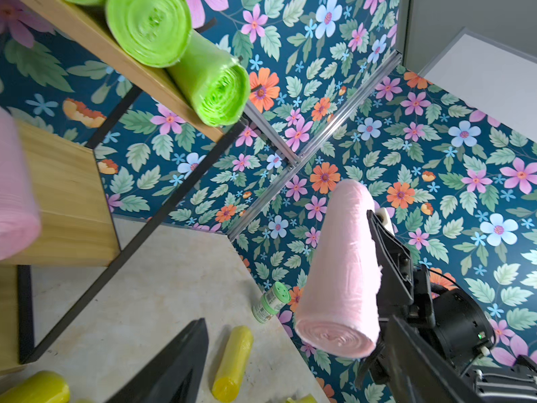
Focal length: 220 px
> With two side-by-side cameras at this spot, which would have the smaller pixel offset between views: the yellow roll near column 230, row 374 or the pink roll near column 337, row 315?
the yellow roll
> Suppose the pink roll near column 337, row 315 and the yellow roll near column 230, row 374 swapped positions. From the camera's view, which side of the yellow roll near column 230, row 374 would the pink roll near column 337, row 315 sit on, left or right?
left
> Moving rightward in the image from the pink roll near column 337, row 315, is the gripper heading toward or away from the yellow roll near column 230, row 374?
away from
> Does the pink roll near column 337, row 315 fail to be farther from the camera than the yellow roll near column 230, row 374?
yes
